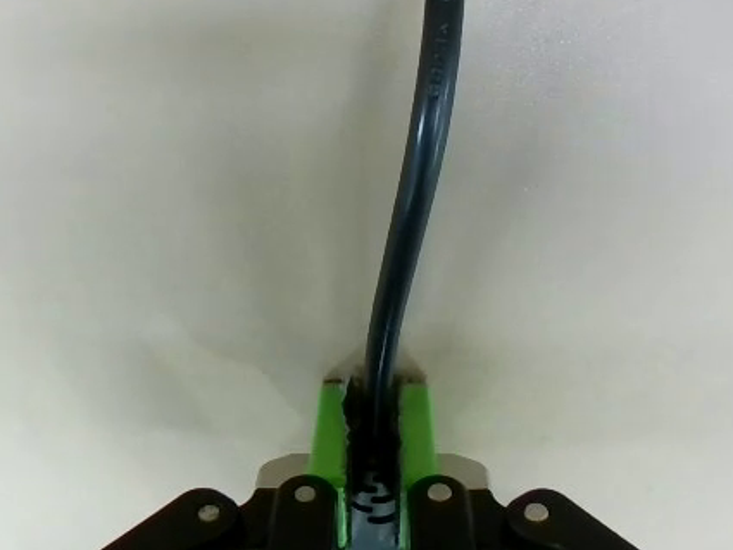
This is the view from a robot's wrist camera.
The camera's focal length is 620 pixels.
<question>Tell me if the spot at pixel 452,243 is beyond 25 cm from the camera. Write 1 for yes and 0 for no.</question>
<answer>0</answer>
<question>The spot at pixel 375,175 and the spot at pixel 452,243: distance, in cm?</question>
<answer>2.3 cm</answer>
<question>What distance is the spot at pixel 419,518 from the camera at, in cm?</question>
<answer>9.5 cm</answer>
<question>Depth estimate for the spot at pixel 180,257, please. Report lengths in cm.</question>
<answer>13.9 cm</answer>
